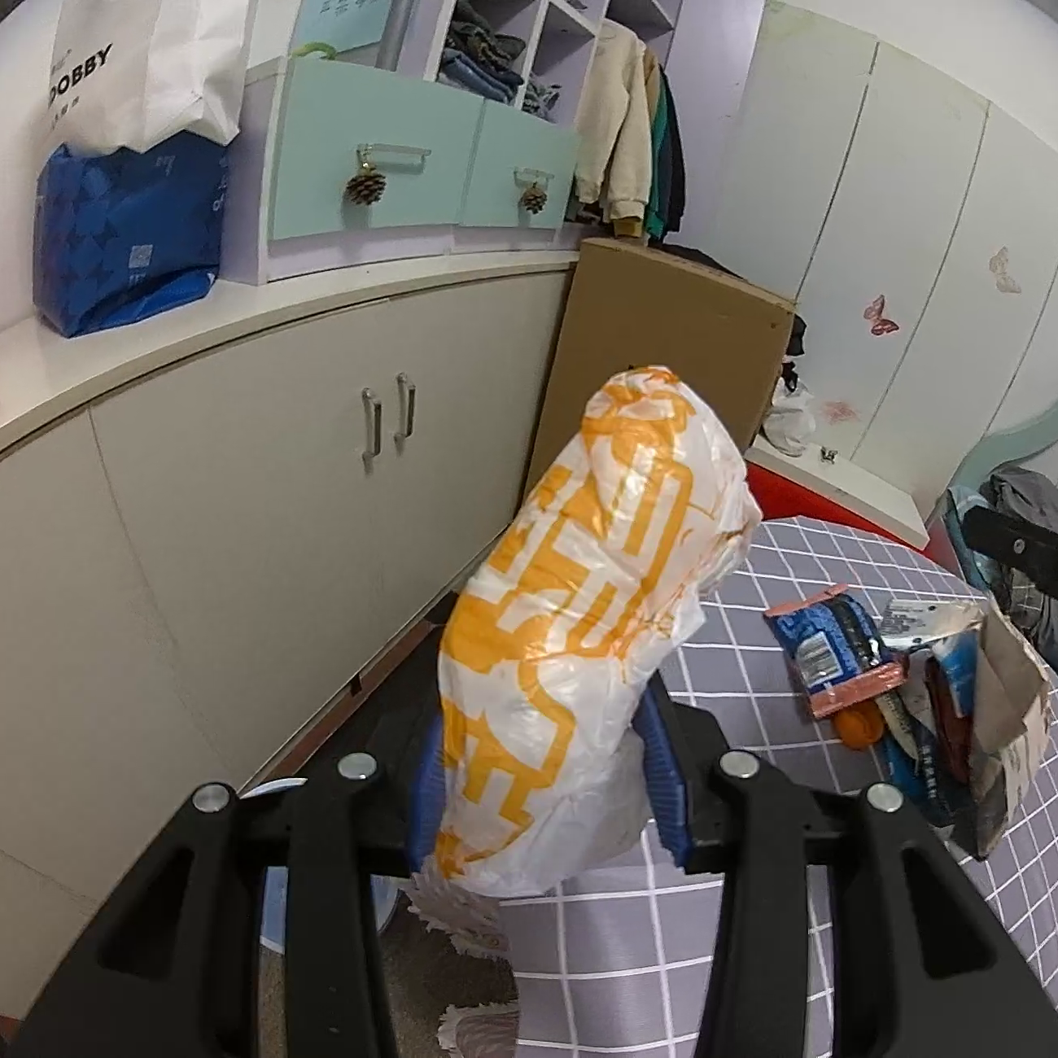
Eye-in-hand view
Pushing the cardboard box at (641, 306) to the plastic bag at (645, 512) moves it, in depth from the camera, closer
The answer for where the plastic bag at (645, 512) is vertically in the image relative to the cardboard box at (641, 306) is down.
